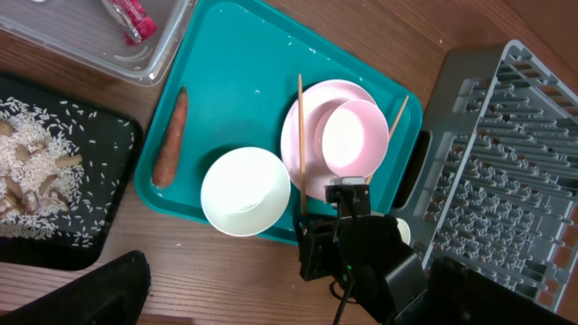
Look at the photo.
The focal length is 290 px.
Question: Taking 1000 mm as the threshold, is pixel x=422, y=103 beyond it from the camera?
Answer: No

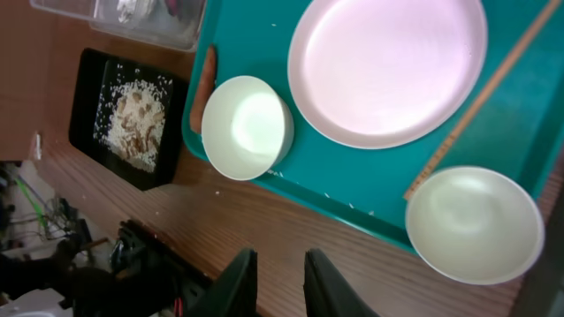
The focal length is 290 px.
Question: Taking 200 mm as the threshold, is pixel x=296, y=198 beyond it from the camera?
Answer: Yes

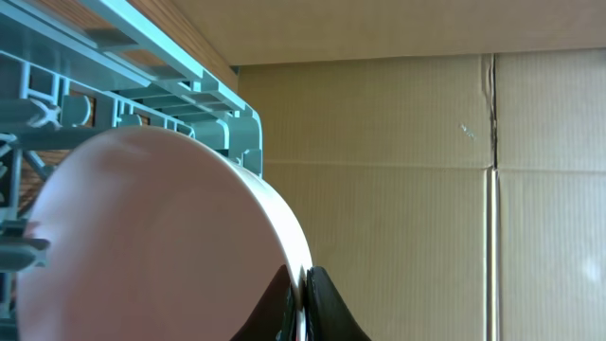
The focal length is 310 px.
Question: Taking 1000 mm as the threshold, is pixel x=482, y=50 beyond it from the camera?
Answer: No

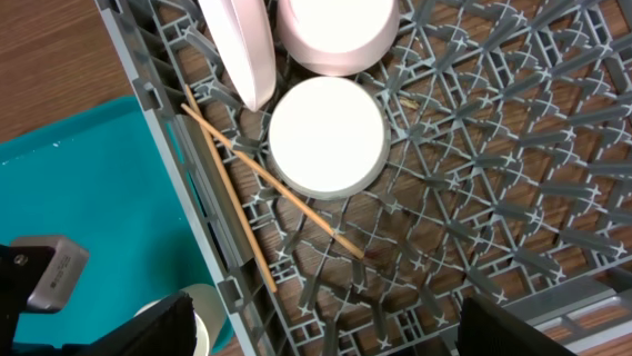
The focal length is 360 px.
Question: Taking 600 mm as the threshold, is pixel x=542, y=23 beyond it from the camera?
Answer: No

